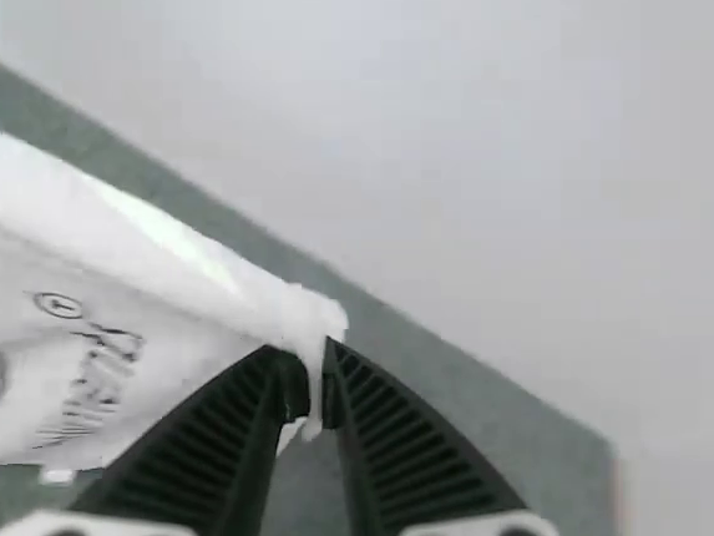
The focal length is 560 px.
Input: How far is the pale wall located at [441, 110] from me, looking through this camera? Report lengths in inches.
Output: 15.7in.
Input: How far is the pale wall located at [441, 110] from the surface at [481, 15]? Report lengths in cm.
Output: 6.9cm.
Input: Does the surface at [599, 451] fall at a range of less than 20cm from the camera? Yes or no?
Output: No.
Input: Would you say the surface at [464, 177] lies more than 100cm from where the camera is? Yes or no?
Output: No.
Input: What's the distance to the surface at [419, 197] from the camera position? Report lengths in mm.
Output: 459mm.
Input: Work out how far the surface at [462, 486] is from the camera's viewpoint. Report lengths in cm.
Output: 8.7cm.
